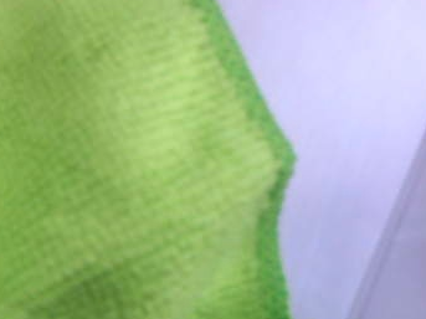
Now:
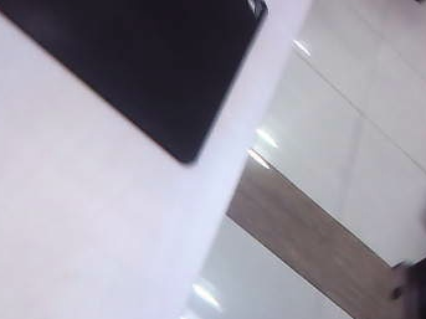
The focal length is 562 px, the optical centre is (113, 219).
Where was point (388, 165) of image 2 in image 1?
out of view
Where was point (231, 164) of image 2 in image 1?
out of view
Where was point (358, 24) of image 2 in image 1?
out of view
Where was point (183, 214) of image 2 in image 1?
out of view
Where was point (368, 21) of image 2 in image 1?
out of view
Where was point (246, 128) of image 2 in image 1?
out of view
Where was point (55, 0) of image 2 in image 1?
out of view
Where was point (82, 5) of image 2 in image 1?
out of view
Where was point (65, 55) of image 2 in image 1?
out of view
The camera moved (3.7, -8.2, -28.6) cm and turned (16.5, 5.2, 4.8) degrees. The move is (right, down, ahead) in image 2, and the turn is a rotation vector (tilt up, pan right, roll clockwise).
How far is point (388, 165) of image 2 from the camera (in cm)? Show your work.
In image 1: out of view, so can't triangulate
Depth by eye ≈ 230.3 cm
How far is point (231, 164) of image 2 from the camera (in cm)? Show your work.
In image 1: out of view, so can't triangulate
Depth by eye ≈ 58.2 cm
